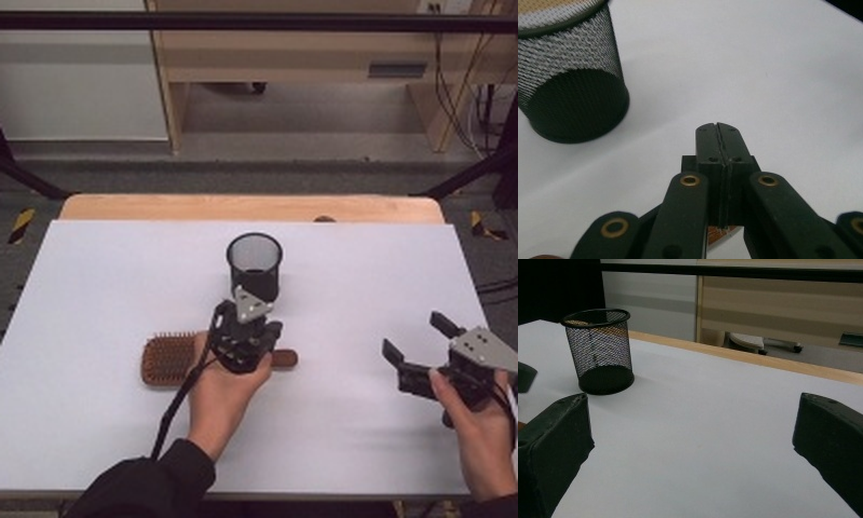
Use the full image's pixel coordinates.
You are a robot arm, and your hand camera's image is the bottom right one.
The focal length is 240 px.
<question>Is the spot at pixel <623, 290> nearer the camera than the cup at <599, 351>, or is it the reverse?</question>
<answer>The cup at <599, 351></answer>
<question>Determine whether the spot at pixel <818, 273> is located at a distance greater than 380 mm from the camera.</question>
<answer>Yep</answer>
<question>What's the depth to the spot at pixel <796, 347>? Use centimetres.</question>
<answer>205.2 cm</answer>
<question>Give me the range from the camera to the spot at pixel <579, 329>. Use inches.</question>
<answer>10.6 in</answer>
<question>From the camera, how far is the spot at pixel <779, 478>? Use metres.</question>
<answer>0.210 m</answer>
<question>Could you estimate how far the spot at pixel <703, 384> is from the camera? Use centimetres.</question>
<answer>34.7 cm</answer>
